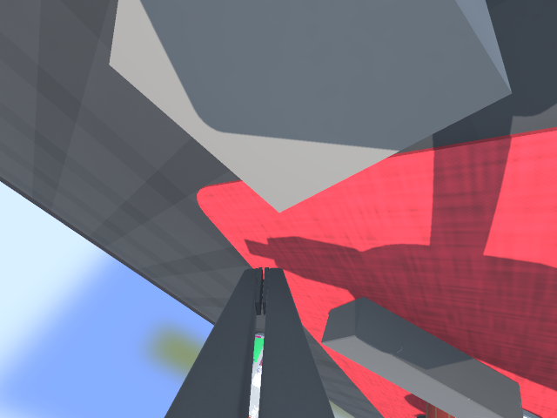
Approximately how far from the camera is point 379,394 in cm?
28.0

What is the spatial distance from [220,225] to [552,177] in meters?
0.126

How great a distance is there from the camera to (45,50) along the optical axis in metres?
0.100

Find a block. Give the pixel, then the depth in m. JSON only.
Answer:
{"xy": [420, 362], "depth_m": 0.129}

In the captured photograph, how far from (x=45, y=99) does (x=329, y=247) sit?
0.147 m

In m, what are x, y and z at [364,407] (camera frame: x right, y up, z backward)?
(0.119, -0.274, -0.370)

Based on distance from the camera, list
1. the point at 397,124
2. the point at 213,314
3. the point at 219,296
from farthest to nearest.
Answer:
the point at 213,314, the point at 219,296, the point at 397,124

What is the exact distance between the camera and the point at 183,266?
22.5 centimetres

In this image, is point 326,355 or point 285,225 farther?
point 326,355

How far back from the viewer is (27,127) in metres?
0.151

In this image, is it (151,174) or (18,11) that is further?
(151,174)

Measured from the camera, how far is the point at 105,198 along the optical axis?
0.599 ft

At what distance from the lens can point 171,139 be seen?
0.109 m

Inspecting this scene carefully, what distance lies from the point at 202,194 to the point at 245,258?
0.052 metres

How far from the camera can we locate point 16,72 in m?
0.117

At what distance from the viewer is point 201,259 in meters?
0.196

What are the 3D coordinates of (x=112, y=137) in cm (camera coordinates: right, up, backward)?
(-7.7, 3.3, -12.4)
